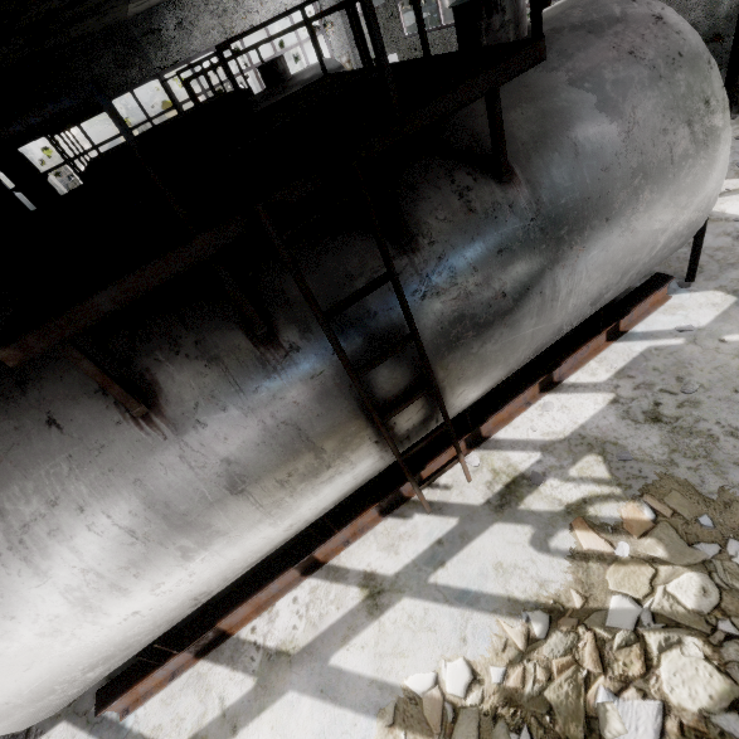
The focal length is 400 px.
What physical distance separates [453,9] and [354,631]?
259 inches

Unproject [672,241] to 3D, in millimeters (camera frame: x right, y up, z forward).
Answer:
(3581, 1508, 4687)

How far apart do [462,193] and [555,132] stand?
1103mm

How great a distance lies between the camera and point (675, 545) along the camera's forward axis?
375cm

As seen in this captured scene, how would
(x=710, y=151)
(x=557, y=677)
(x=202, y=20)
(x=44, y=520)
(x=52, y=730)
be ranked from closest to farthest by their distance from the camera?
1. (x=44, y=520)
2. (x=557, y=677)
3. (x=710, y=151)
4. (x=52, y=730)
5. (x=202, y=20)

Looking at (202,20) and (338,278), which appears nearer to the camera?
(338,278)

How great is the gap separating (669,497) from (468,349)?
2650 millimetres

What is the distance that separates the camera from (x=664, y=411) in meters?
4.73

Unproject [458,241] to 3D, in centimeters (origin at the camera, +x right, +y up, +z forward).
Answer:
(77, 110, 348)

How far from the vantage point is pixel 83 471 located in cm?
294

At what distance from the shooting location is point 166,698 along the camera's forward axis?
451cm

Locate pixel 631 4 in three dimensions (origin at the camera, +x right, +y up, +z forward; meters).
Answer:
(2.67, 3.71, 4.11)

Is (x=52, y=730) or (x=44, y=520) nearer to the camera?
(x=44, y=520)

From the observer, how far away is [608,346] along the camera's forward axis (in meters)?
5.67

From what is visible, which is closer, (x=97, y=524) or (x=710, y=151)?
(x=97, y=524)

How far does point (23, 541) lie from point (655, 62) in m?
6.74

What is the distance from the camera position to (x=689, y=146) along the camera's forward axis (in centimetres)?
403

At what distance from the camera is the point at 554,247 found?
3766mm

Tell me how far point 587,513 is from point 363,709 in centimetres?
298

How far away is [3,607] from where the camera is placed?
291 centimetres

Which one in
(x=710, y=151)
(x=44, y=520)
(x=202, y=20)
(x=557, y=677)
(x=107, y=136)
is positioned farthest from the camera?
(x=107, y=136)

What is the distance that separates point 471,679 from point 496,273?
12.2 ft

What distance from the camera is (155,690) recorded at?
458 cm
